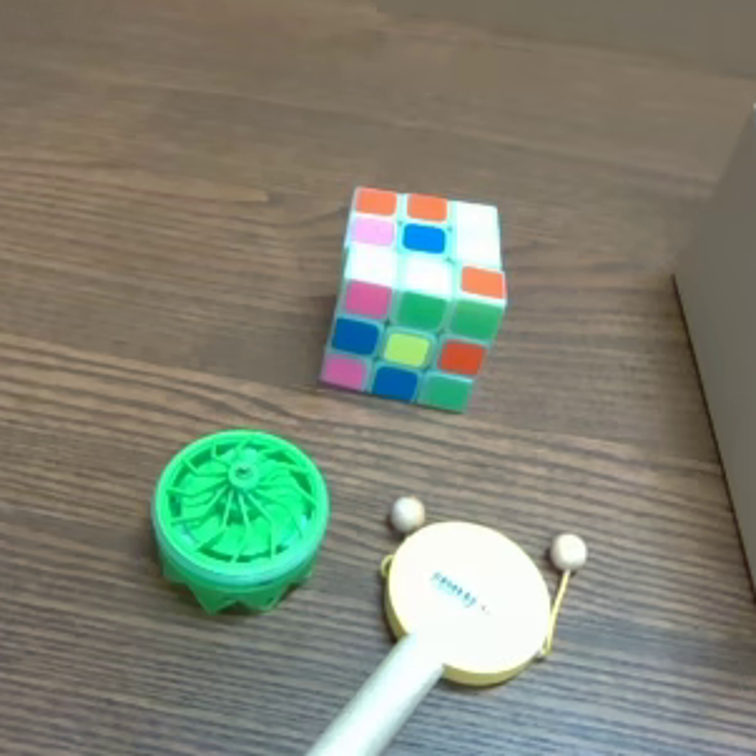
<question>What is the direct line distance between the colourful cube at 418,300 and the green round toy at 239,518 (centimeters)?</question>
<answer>9.1 cm</answer>
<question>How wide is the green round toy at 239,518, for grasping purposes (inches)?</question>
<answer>2.0 in</answer>
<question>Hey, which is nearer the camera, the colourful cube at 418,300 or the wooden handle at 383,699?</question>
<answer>the wooden handle</answer>
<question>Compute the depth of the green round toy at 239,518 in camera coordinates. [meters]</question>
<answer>0.239 m</answer>
